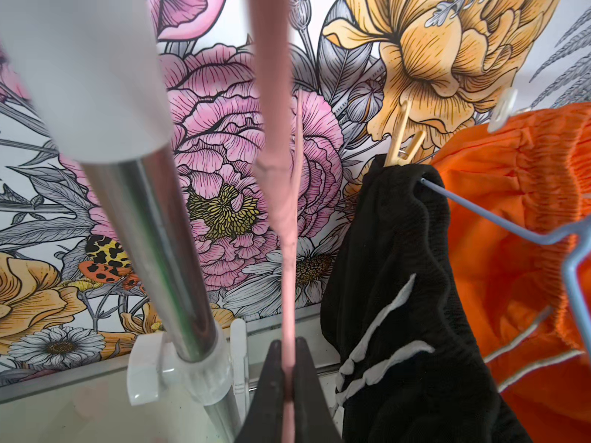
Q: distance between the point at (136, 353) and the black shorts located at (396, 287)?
19.0 cm
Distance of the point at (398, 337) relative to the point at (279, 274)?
31.0 cm
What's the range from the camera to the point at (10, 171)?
23.3 cm
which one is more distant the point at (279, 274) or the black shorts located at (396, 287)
the point at (279, 274)
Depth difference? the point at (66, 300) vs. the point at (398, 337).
15.9 cm
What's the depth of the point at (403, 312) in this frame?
19.9 cm
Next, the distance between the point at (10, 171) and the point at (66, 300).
20.7 cm
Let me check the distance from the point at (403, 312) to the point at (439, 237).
6.2 cm
